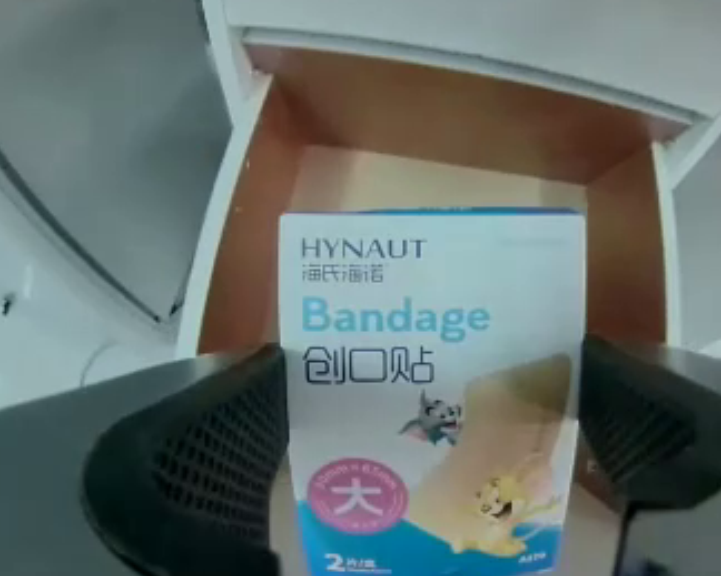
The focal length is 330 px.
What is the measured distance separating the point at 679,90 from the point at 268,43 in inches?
9.24

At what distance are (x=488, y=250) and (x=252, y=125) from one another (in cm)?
16.6

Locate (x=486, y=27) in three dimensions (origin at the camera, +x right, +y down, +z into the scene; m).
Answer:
(0.053, -0.115, 0.111)

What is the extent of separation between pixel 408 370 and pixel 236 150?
16.2 cm

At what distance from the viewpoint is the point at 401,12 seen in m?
0.11

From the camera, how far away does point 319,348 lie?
3.39 inches

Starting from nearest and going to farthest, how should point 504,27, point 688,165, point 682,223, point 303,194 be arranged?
point 504,27, point 688,165, point 303,194, point 682,223

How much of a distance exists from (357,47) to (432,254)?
13.2cm

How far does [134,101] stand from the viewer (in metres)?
0.43

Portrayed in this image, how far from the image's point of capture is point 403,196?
0.27 metres

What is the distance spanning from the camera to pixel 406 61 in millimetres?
145

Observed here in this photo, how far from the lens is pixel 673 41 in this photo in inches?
3.30

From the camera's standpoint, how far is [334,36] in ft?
0.46

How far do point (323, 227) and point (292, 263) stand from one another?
12 mm

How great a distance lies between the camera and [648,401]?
0.05 meters

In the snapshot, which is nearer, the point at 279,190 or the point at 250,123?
the point at 250,123

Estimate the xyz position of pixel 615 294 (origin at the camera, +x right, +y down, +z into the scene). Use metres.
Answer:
(0.193, 0.017, 0.219)

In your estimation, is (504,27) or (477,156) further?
(477,156)

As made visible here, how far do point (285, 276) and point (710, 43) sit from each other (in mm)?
214

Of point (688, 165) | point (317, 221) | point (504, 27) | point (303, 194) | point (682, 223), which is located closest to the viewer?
point (317, 221)

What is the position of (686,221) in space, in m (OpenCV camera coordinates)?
(0.505, -0.069, 0.369)

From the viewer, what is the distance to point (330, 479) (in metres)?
0.09

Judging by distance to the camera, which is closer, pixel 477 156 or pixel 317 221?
pixel 317 221
